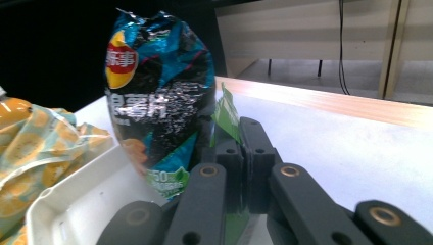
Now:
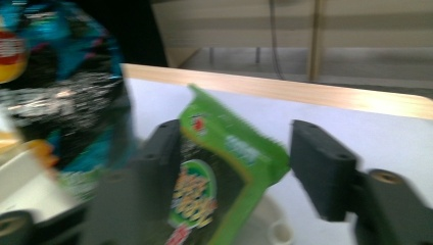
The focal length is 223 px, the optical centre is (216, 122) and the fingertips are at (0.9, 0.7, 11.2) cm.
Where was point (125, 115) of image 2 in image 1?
[210, 123]
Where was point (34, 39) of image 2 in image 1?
[147, 52]
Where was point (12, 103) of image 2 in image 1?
[121, 105]
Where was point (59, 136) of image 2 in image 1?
[153, 137]
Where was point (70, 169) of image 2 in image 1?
[159, 168]
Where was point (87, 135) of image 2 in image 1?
[176, 138]
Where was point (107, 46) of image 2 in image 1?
[205, 59]
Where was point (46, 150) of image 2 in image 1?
[141, 148]
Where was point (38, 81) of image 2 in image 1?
[141, 87]
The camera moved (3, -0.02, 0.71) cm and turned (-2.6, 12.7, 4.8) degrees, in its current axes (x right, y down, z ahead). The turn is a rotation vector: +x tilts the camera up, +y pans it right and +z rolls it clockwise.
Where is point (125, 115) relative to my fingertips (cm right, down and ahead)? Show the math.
In image 1: (210, 123)
Lens distortion: small
With the camera's turn undone = (210, 123) rotated by (2.6, -12.7, -4.8) degrees = (159, 115)
Disparity in x = 159 - 125 = 34 px
Pixels from centre = 159 - 216 = -57 px
Depth = (focal length * move right - pixels from centre * move ahead) / disparity = (223 * 3 - (-57) * 0.71) / 34 = (669 - (-40.47)) / 34 = 709.47 / 34 = 20.9 cm
Right of the camera = (x - centre x) * depth / focal length = (125 - 216) * 20.9 / 223 = -8.5 cm
Down from the camera = (y - centre y) * depth / focal length = (115 - 122) * 20.9 / 223 = -0.7 cm
From the fingertips = (right, down, depth) - fingertips = (-8.5, -0.7, 20.9) - (0.9, 0.7, 11.2) = (-9.4, -1.4, 9.7) cm
If I closed now, would that point be between the fingertips? no
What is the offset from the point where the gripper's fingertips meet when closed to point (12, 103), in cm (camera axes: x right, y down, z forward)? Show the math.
In image 1: (121, 105)
Lens distortion: small
With the camera's turn undone = (121, 105) rotated by (2.6, -12.7, -4.8) degrees = (53, 103)
Disparity in x = 53 - 12 = 41 px
Pixels from centre = 53 - 216 = -163 px
Depth = (focal length * move right - pixels from centre * move ahead) / disparity = (223 * 3 - (-163) * 0.71) / 41 = (669 - (-115.73)) / 41 = 784.73 / 41 = 19.1 cm
Right of the camera = (x - centre x) * depth / focal length = (12 - 216) * 19.1 / 223 = -17.5 cm
Down from the camera = (y - centre y) * depth / focal length = (103 - 122) * 19.1 / 223 = -1.6 cm
From the fingertips = (right, down, depth) - fingertips = (-17.5, -1.6, 19.1) - (0.9, 0.7, 11.2) = (-18.4, -2.3, 7.9) cm
If I closed now, would that point be between the fingertips? no
